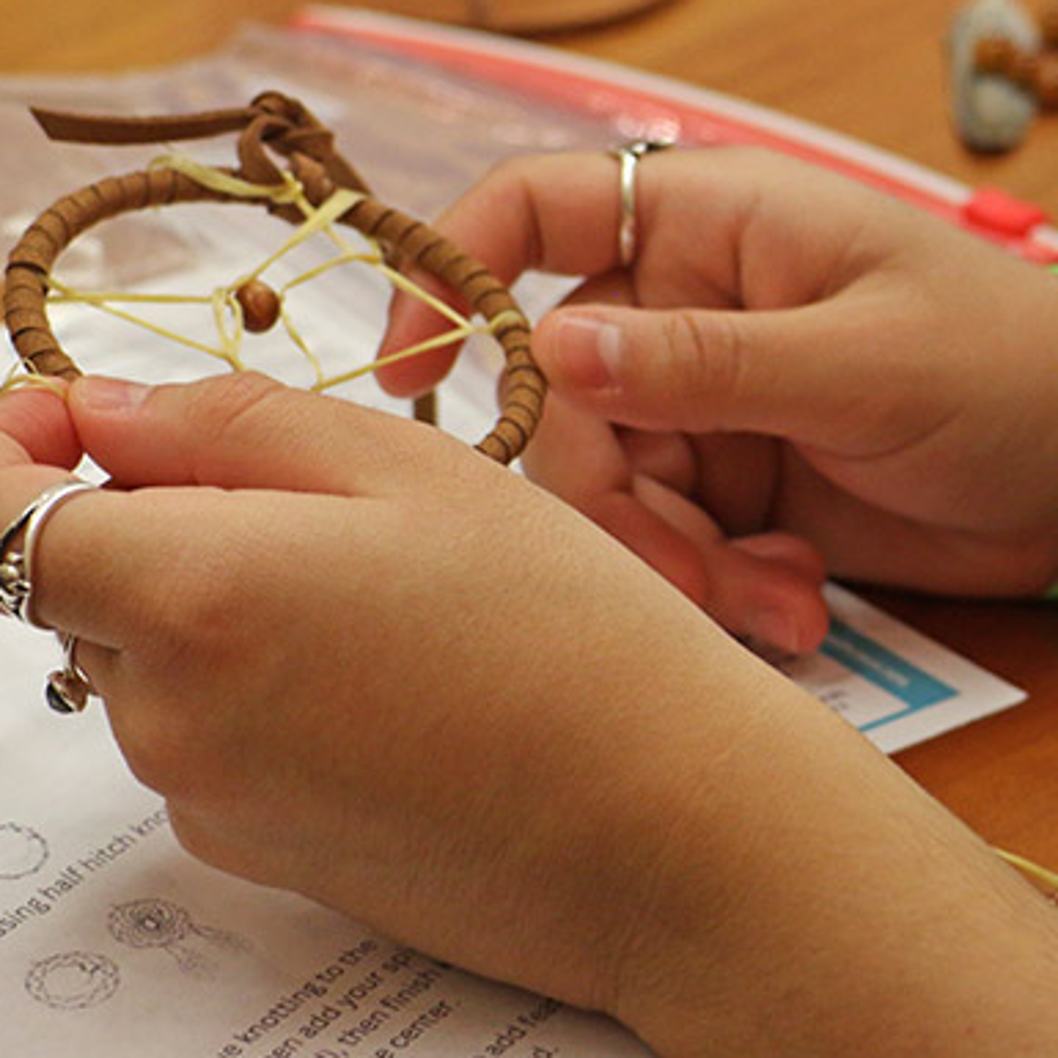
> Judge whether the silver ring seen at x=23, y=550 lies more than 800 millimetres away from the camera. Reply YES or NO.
NO.
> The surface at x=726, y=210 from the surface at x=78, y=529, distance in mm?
About 138 millimetres apart.
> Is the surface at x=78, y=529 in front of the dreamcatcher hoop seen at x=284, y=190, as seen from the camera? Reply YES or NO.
YES.
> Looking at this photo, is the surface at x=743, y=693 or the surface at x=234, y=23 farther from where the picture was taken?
That's the surface at x=234, y=23.
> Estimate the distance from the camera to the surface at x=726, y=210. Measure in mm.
That's 449 millimetres.
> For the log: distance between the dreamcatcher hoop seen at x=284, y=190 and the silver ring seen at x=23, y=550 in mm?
It's about 96 millimetres.
